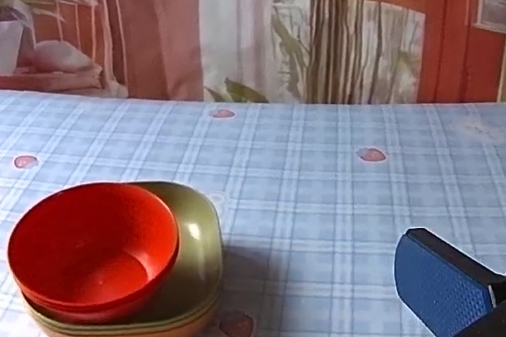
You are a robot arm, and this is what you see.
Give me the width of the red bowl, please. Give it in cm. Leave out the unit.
12
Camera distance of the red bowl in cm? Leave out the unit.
46
